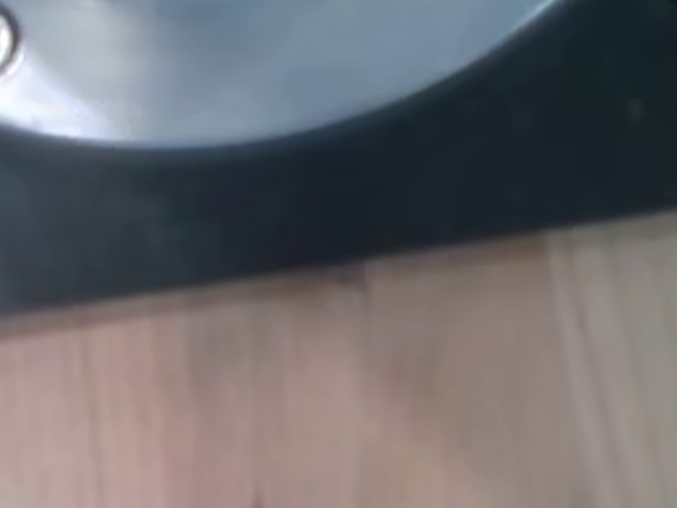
Depth reading at pixel (45, 384)?
A: 51 millimetres
B: 28 millimetres
C: 169 millimetres
D: 93 millimetres
Answer: C: 169 millimetres
Compute the norm of the vector from pixel (9, 423) to pixel (542, 69).
A: 67 millimetres
B: 16 millimetres
C: 33 millimetres
Answer: A: 67 millimetres
Work out how far pixel (69, 168) is from the camera's viewpoint.
A: 157 millimetres
B: 95 millimetres
C: 58 millimetres
Answer: A: 157 millimetres
